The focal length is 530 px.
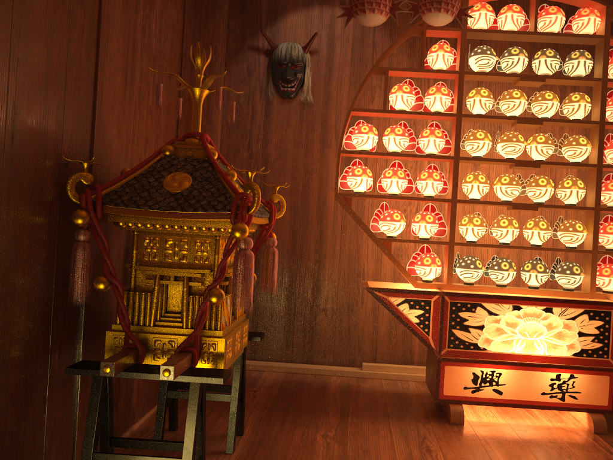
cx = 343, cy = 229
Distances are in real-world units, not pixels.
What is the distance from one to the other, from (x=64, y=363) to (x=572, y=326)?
2.20 metres

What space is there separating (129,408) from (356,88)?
7.32 ft

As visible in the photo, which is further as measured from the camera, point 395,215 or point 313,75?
point 313,75

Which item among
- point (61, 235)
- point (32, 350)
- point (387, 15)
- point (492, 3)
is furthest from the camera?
point (492, 3)

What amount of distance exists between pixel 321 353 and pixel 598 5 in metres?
2.50

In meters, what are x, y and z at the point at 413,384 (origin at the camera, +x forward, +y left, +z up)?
(3.15, -0.42, -0.92)

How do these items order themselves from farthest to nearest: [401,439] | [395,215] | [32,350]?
[395,215]
[401,439]
[32,350]

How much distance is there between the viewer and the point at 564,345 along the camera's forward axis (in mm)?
2581

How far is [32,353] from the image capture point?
1492 millimetres

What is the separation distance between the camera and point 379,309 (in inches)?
132

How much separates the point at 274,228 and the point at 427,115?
1.22 meters

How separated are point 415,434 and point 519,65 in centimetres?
188

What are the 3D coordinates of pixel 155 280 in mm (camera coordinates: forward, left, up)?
(1697, 602, -160)

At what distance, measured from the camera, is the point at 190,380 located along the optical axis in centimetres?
152

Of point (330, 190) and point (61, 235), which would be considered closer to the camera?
point (61, 235)

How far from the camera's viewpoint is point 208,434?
2.23 meters

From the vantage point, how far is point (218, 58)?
10.6 feet

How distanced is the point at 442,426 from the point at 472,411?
0.31m

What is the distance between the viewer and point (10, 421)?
4.64 feet

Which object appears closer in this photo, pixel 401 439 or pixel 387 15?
pixel 401 439

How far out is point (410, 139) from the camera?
282 centimetres

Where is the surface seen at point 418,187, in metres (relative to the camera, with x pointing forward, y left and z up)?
(2.77, -0.39, 0.22)

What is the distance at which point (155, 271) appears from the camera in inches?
66.9
